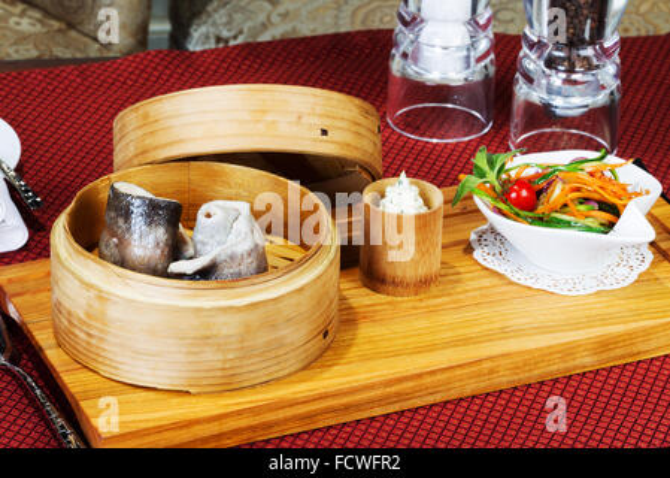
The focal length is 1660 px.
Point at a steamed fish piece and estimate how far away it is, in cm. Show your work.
Location: (224, 244)
Opposite edges: (187, 277), (252, 217)
Size in the image = sqrt((252 - 187)^2 + (277 - 217)^2) = 88 px
Actual size ≈ 5.4 cm
Distance from the camera = focal length * actual size / size in the image = 1660 * 5.4 / 88 = 101.9 cm
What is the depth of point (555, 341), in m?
1.045
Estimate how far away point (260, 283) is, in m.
0.969
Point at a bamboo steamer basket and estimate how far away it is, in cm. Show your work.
Location: (188, 308)
Opposite edges: (54, 290), (337, 290)
Size in the image = 337 - 54 = 283 px
Actual size ≈ 16.7 cm
Distance from the camera = focal length * actual size / size in the image = 1660 * 16.7 / 283 = 98.0 cm
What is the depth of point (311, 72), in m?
1.422
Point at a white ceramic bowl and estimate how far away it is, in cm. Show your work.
Location: (579, 242)
Opposite edges: (508, 239), (660, 194)
Size in the image = sqrt((660 - 508)^2 + (239 - 194)^2) = 159 px
Actual size ≈ 10.5 cm
Distance from the camera = focal length * actual size / size in the image = 1660 * 10.5 / 159 = 109.6 cm
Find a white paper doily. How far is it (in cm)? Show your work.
Location: (555, 281)
Opposite edges: (473, 254), (643, 271)
Size in the image = sqrt((643 - 473)^2 + (271 - 254)^2) = 171 px
Actual size ≈ 11.6 cm
Distance from the camera = focal length * actual size / size in the image = 1660 * 11.6 / 171 = 112.6 cm
